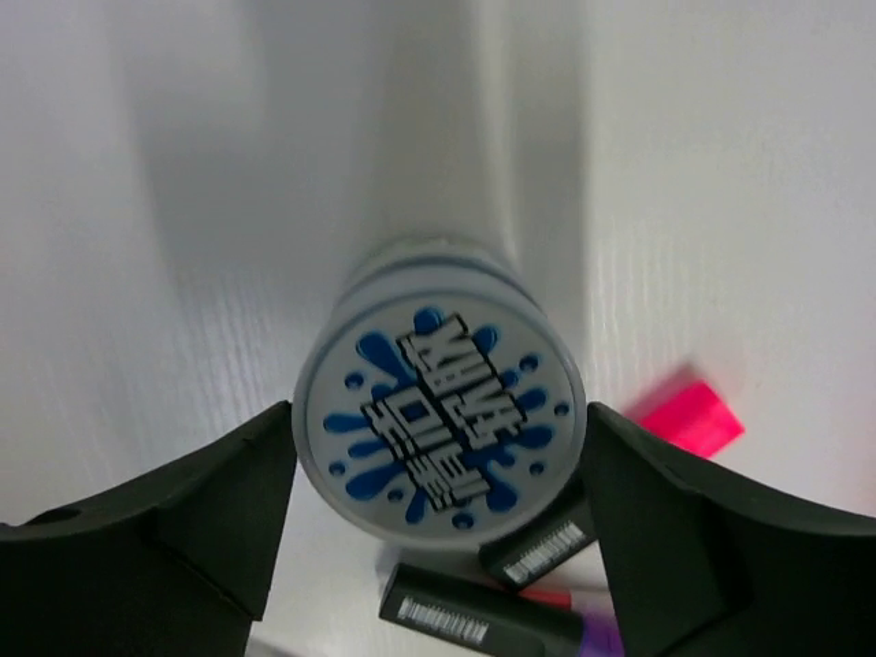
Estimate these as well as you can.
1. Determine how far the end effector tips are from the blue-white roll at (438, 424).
3.4 cm
